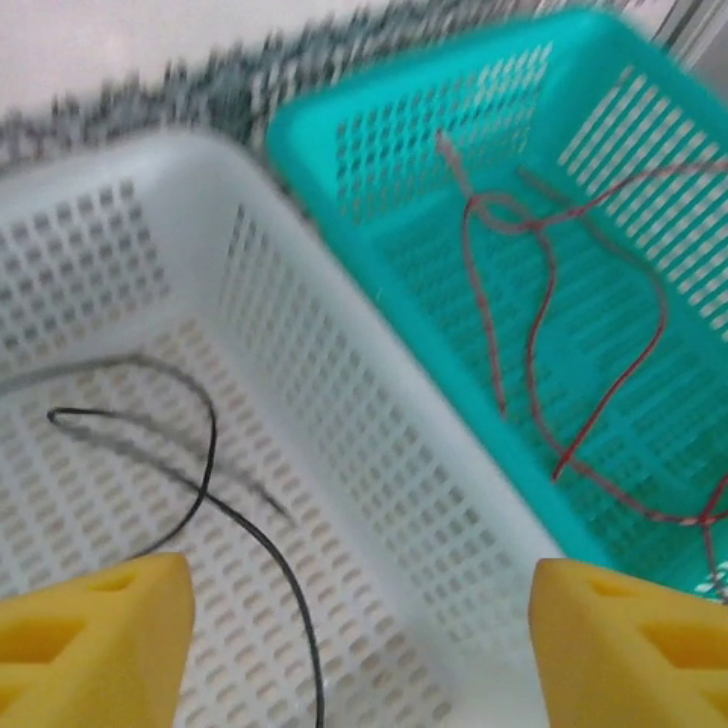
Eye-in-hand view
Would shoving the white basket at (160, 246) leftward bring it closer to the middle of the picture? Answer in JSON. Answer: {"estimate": "no"}
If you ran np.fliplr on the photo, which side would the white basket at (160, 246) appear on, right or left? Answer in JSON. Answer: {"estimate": "right"}
